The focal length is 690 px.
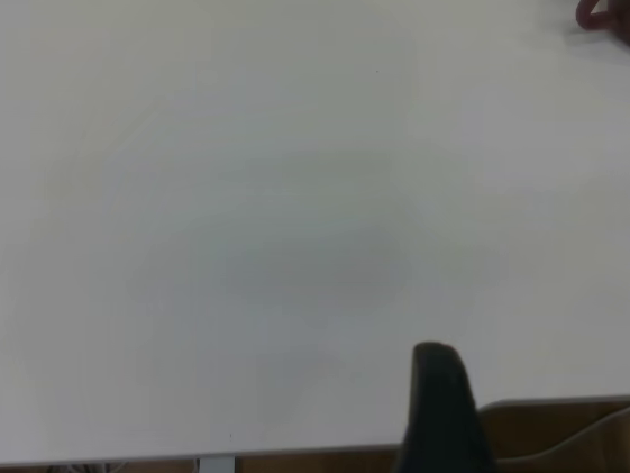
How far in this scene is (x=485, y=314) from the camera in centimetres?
48.9

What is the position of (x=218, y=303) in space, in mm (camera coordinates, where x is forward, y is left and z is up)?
(506, 71, -50)

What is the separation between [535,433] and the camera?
4.418 ft

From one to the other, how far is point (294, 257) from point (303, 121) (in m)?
0.12

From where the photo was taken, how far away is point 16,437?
47.7 cm

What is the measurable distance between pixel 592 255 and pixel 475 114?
14.6 centimetres

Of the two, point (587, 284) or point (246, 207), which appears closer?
point (587, 284)

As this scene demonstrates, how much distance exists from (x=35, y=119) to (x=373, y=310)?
32.7 centimetres

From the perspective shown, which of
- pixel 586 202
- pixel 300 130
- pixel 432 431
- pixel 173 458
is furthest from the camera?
pixel 300 130

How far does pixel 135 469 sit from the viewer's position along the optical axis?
4.182ft

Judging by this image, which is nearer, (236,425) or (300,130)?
(236,425)

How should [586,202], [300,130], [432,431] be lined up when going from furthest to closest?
1. [300,130]
2. [586,202]
3. [432,431]

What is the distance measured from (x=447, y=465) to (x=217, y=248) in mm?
448

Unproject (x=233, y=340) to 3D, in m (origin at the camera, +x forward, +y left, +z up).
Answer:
(0.494, 0.059, -0.075)

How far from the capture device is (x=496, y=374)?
471 mm

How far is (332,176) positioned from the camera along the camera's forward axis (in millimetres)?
544

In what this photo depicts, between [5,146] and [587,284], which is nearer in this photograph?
[587,284]

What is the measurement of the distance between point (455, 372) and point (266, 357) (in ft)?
1.26

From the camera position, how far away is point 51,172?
0.56 metres

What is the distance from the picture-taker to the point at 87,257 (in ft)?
1.73

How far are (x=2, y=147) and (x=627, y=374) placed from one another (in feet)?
1.67

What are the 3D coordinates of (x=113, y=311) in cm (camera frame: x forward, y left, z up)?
(50.9, 14.7, -5.5)

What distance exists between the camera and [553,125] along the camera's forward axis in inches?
21.63
